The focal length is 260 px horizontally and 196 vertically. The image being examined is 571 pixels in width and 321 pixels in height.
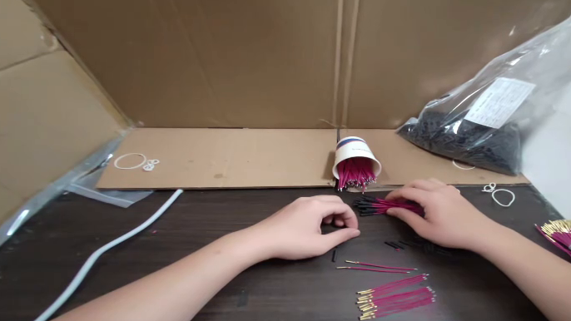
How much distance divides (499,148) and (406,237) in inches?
10.06

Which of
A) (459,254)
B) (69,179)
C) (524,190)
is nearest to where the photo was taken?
(459,254)

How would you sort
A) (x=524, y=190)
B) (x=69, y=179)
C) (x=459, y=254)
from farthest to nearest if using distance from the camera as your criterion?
(x=69, y=179) → (x=524, y=190) → (x=459, y=254)

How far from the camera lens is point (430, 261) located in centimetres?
28.3

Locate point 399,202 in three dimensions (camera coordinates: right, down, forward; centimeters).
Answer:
(17.2, 8.3, 36.8)

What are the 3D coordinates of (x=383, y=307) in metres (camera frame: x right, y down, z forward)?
(0.104, 0.212, 0.241)

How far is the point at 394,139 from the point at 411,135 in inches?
1.50

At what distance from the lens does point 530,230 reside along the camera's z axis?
12.19 inches

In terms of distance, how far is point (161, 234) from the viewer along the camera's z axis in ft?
1.247

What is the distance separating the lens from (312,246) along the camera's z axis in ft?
0.937

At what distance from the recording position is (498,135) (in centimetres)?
37.6

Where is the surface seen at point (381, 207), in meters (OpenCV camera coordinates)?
(0.142, 0.090, 0.366)

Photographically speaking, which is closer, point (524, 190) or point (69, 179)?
point (524, 190)

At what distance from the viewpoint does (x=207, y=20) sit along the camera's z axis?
1.411 feet

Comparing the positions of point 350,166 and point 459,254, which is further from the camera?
point 350,166

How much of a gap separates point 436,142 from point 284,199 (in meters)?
0.292

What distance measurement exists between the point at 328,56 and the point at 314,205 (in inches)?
12.21

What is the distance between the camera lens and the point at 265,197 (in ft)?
1.385

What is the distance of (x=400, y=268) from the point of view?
0.925ft

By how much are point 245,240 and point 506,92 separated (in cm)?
42.9

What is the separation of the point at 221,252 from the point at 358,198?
0.711ft

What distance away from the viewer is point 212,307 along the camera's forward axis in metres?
0.280

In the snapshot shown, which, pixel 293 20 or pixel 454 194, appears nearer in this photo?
pixel 454 194
